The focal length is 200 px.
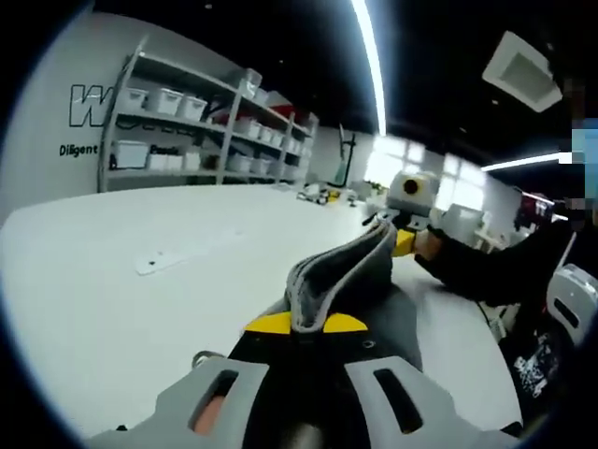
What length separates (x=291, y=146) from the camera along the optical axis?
3.856 m

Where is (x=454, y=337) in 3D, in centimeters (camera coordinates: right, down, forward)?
(24.3, 18.1, 20.7)

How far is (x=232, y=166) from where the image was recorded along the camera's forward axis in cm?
288.4

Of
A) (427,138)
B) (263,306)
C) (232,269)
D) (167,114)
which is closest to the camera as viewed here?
(263,306)

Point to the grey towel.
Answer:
(346, 276)

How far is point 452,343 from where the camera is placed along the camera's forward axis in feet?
0.635

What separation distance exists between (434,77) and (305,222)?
3.223 meters

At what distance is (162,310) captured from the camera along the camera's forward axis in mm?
170

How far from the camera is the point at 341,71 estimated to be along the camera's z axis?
8.618 feet

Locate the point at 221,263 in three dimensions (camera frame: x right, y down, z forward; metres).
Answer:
(-0.135, 0.066, 0.309)

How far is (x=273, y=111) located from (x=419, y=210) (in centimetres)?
318.1

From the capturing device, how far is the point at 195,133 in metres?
2.344

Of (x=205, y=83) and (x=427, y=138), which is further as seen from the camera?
(x=427, y=138)

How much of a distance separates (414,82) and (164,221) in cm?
375.8

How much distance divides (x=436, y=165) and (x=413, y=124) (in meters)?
1.479

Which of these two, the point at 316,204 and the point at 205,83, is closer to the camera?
the point at 316,204

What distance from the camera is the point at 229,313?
0.677ft

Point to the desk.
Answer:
(140, 309)

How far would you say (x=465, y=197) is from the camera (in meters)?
4.412
